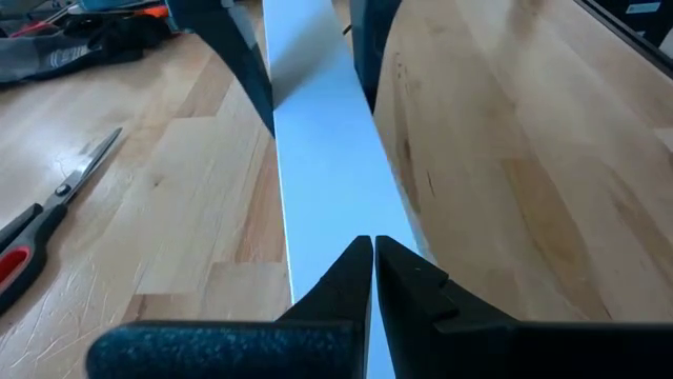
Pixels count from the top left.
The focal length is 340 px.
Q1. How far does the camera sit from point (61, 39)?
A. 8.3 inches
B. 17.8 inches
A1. B

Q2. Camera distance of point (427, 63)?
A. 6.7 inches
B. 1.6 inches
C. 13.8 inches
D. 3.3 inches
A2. C

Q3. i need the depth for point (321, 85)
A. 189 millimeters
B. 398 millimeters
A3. A

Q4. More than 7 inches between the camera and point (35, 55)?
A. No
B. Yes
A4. B

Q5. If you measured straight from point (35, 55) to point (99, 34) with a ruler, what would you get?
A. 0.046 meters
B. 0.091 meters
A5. B

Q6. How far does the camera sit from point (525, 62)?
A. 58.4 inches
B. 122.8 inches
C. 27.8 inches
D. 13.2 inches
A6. D

